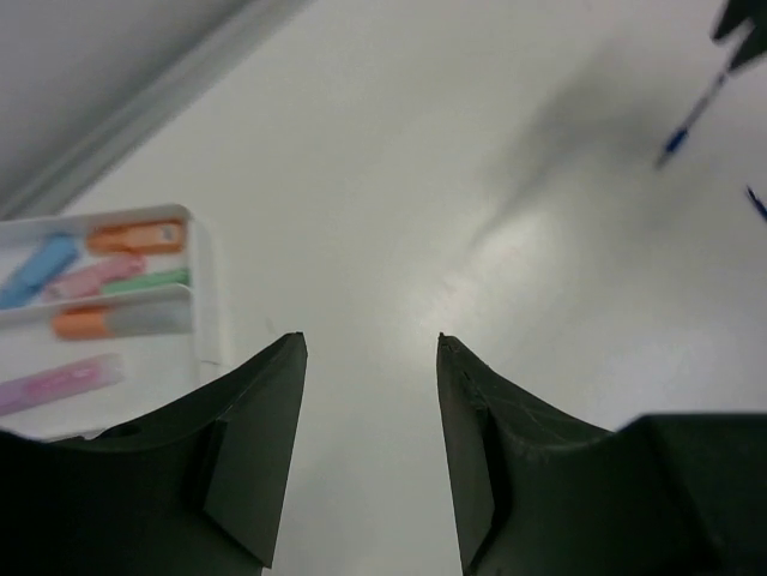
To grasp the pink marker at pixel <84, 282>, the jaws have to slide left.
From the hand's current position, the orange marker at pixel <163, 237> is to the left.
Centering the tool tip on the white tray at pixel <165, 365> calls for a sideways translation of 7.1 inches left.
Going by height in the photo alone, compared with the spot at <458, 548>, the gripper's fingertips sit higher.
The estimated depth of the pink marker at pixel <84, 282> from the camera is 15.8 inches.
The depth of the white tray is 15.6 inches.
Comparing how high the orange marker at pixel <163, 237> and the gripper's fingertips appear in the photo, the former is higher.
